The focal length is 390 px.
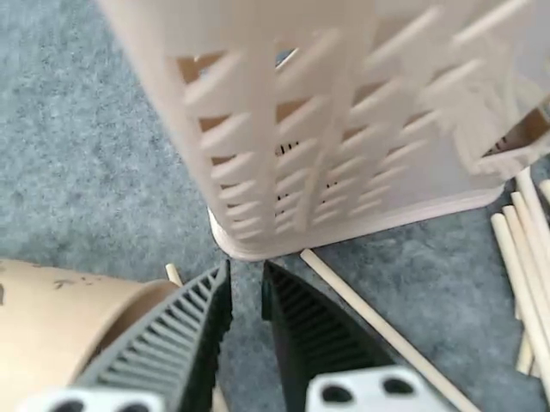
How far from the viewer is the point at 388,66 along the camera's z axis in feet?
0.232

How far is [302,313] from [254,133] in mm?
51

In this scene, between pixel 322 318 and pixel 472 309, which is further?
pixel 472 309

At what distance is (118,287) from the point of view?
12.7cm

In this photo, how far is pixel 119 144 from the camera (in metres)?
0.205

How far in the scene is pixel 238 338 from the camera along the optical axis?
0.169 m

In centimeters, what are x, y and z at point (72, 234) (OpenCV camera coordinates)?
(-9.8, 1.3, 18.8)

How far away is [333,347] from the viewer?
0.090 meters

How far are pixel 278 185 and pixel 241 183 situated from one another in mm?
12

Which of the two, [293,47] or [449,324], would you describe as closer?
[293,47]

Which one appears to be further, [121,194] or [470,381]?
[121,194]

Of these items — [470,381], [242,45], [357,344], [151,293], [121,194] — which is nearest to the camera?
[242,45]

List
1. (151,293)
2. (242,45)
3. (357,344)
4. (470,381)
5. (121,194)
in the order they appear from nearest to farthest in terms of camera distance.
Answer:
1. (242,45)
2. (357,344)
3. (151,293)
4. (470,381)
5. (121,194)

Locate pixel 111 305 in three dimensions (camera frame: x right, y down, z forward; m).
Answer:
(-0.048, 0.029, 0.114)

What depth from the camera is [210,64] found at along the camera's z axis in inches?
2.45

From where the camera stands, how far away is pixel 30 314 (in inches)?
4.48

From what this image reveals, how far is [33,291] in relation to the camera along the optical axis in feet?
0.400

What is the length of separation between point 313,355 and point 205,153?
0.051 meters

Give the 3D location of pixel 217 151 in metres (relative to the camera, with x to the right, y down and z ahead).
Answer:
(-0.012, -0.012, 0.085)

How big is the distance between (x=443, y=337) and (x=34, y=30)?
280 millimetres

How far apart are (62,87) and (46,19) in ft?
0.182

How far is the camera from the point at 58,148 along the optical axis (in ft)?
0.673

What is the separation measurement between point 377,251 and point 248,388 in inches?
3.25
